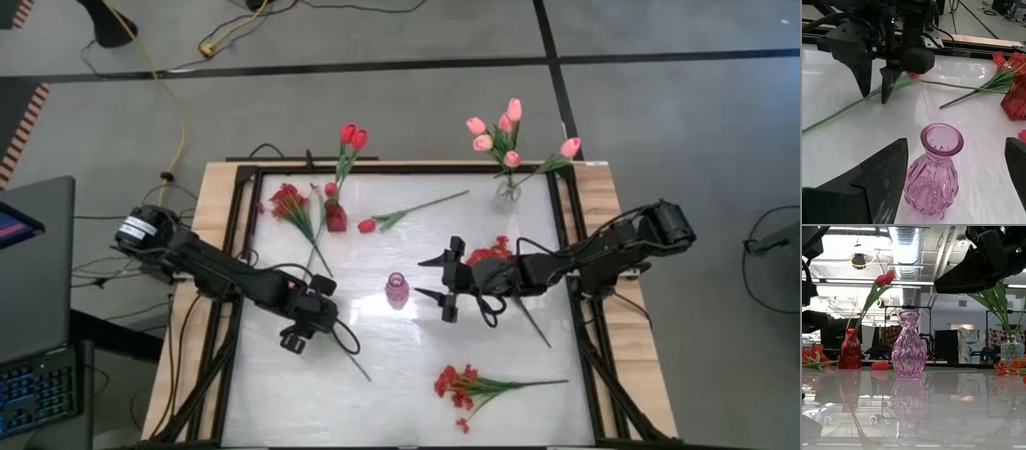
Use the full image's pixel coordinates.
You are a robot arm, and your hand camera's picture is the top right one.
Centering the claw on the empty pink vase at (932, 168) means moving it 0.016 m to the left and 0.057 m down.
